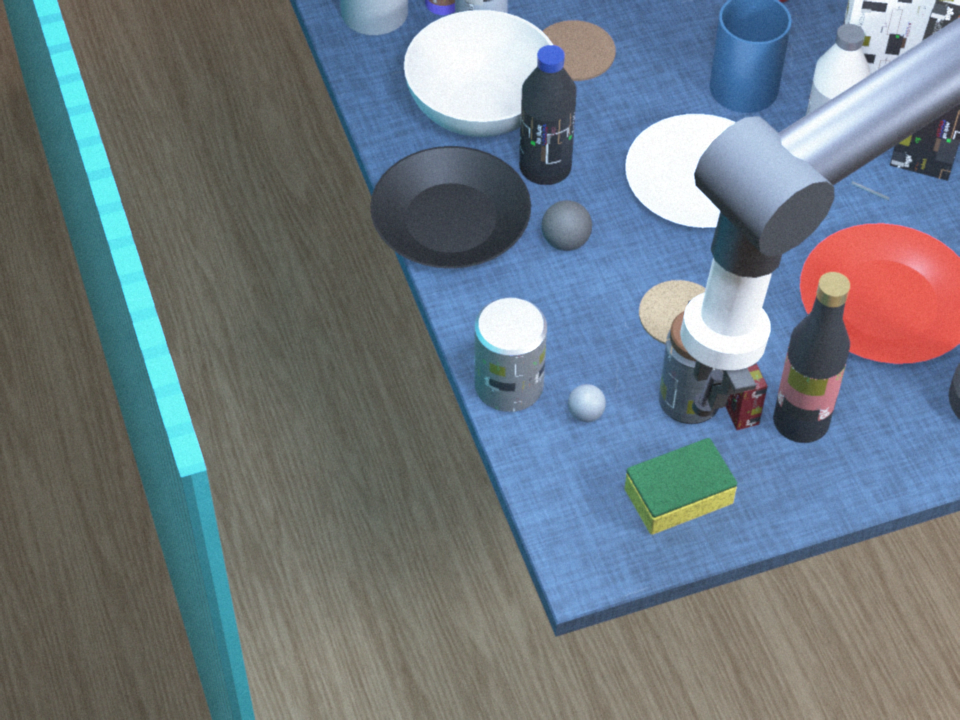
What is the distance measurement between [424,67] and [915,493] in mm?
773

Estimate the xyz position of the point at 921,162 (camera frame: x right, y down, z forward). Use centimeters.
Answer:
(50.9, -22.8, 227.1)

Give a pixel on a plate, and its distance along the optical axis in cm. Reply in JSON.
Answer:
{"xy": [450, 207], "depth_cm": 224.7}

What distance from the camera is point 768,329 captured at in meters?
1.592

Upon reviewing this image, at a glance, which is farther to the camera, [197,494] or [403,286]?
[403,286]

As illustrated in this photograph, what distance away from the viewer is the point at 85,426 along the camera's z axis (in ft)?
9.773

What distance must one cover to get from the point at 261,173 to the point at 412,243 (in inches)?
44.20

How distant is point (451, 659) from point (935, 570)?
712mm

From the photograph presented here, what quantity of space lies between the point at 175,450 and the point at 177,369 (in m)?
1.543

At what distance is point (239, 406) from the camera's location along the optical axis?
9.849ft

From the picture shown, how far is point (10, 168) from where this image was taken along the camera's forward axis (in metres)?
3.284

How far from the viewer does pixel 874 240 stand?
2211 millimetres

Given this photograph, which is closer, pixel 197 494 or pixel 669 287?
pixel 197 494

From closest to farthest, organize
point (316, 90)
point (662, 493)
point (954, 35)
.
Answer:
point (954, 35)
point (662, 493)
point (316, 90)

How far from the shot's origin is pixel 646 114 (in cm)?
233.9

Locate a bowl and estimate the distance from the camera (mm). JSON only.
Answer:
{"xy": [473, 70], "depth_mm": 2369}

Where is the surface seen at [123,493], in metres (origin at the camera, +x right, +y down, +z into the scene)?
(-0.527, 0.197, 2.909)

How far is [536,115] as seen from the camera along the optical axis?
2.183 m

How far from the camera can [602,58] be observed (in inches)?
94.01
